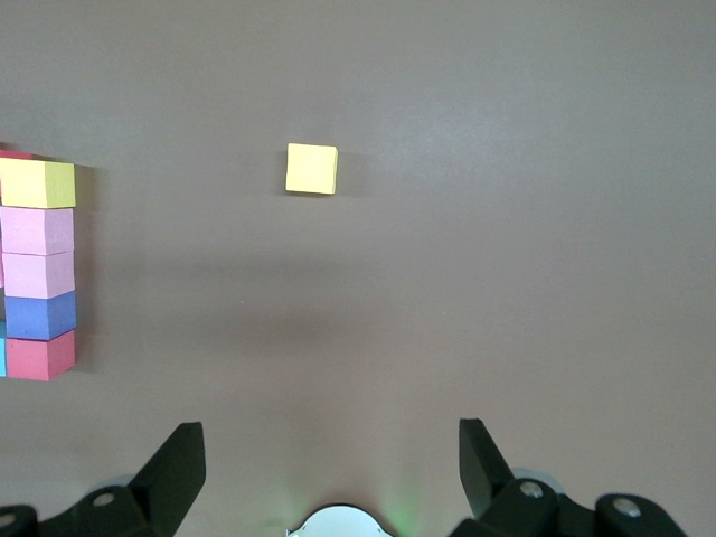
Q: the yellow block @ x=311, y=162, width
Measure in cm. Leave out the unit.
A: 6.2
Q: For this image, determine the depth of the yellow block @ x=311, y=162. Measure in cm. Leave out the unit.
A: 56.0
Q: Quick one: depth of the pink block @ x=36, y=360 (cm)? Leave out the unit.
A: 61.2
